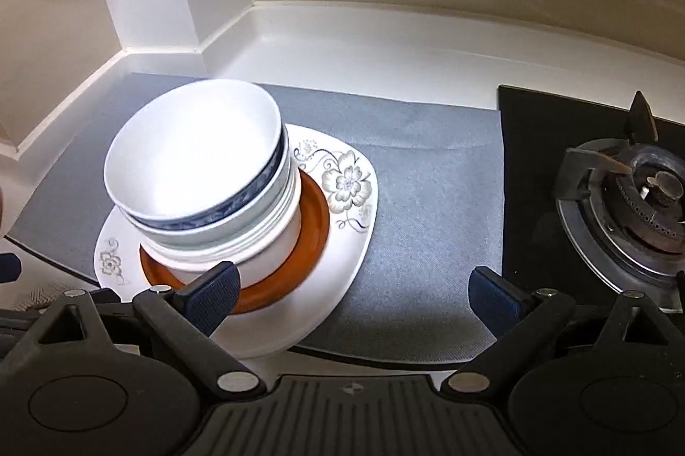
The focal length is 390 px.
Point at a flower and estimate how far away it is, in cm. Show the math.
Location: (345, 186)
Opposite edges: (323, 189), (366, 174)
Size in the image = √((366 − 323)² + (189 − 174)²) = 46 px
True size ≈ 3.6 cm
Distance = focal length × true size ÷ size in the image = 390 × 3.6 ÷ 46 = 30.5 cm
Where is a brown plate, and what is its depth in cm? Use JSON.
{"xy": [301, 261], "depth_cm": 25.9}
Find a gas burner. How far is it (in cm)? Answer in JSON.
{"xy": [639, 214], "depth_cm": 25.1}
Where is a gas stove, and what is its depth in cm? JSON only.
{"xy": [616, 200], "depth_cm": 27.6}
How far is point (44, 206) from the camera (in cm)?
33.5
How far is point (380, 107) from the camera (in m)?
0.410
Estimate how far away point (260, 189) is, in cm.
20.8
